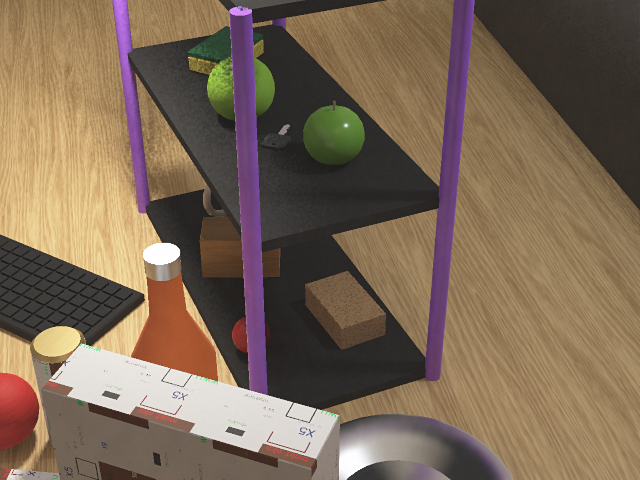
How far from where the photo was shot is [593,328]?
1235mm

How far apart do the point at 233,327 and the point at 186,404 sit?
0.489m

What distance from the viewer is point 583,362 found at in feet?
3.892

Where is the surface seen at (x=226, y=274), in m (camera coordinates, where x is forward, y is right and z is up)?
(1.292, -0.117, -0.043)

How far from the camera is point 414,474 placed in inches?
41.13

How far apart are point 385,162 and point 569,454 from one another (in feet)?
1.173

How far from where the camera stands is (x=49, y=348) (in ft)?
3.297

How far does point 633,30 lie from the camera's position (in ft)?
4.576

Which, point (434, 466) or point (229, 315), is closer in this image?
point (434, 466)

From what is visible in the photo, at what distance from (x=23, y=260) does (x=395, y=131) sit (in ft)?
2.011

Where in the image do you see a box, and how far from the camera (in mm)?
(345, 310), 1191 mm

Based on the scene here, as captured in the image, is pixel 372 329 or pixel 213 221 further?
pixel 213 221

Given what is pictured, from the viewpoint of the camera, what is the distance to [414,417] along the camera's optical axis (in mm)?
1085

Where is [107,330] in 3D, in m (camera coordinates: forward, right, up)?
(1.226, -0.252, -0.107)

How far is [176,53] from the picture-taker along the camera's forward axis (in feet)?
4.241

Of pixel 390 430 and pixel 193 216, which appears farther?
pixel 193 216

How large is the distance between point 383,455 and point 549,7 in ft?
2.907

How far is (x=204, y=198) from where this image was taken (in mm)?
1340
